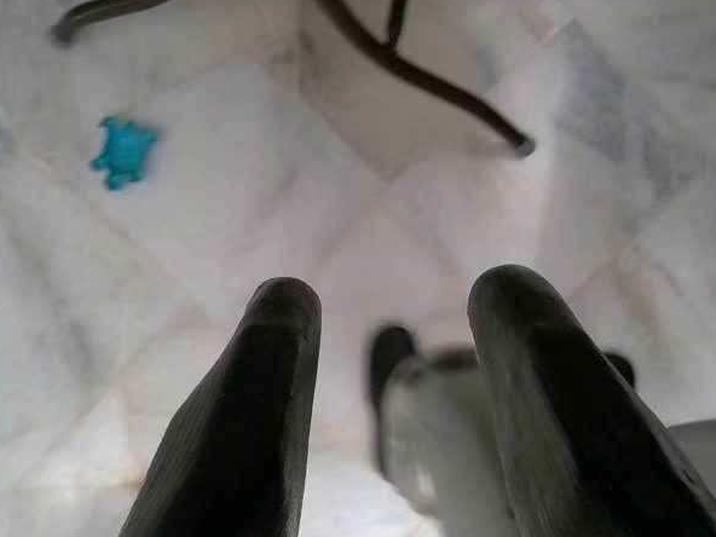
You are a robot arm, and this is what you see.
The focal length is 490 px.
Looking at this photo, what's the depth of the blue toy @ (125, 150) in inches? Reply in plain English. -> Looks like 25.3 inches.
Can you tell how far pixel (23, 313) is from the camera in inches? Reply in plain English. -> Approximately 25.2 inches.
What is the depth value of pixel (201, 283) in inches? Reply in plain English. -> The camera is 25.2 inches from pixel (201, 283).
Tell me how far into the scene pixel (688, 278) sits, measured from the camera. I need it in inches. Reply in plain English. -> Somewhere near 25.7 inches.
camera to pixel (431, 225) distance pls
I need it in inches. Reply in plain English. -> Estimated at 25.4 inches.
Depth of pixel (203, 214) from the viewer in inches? Reply in plain English. -> Its depth is about 25.3 inches.
What's the distance to pixel (237, 179) from the camera position in inches? Reply in plain English. -> 25.4 inches or so.
